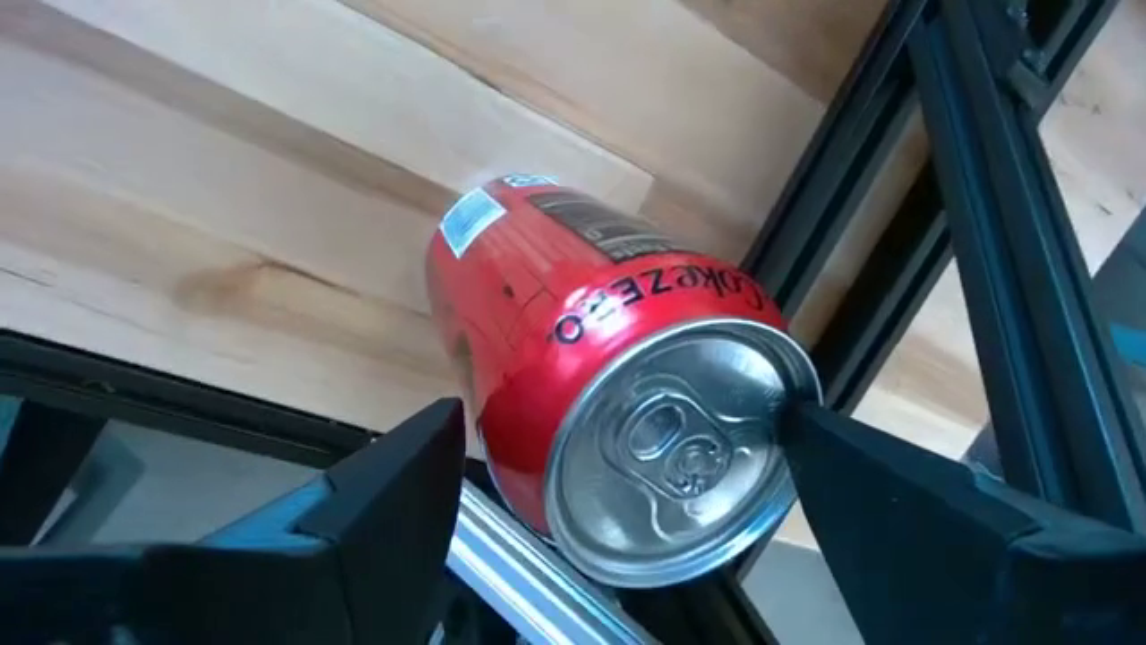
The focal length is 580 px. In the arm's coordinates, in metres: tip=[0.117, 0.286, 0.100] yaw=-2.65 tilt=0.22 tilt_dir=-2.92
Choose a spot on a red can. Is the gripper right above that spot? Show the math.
Red can: at (591, 395)
Going straight down, the gripper lands at: (640, 423)
Gap right in the image ≈ -0.012 m
Gap up in the image ≈ 0.013 m
Image right, in the arm's axes = (cos(yaw), sin(yaw)) = (cos(-2.65), sin(-2.65)) = (-0.882, -0.472)
Image up, in the arm's axes = (-sin(yaw), cos(yaw)) = (0.472, -0.882)
Move = gap right * image right + gap up * image up = -0.012 * (-0.882, -0.472) + 0.013 * (0.472, -0.882) = (0.017, -0.006) m
Goal = tip + move = (0.117, 0.286) + (0.017, -0.006) = (0.134, 0.280) m
Length of the move = sqrt(0.017^2 + (-0.006)^2) = 0.018 m
Lined up (within 0.02 m)? 0.018 < 0.02, so yes
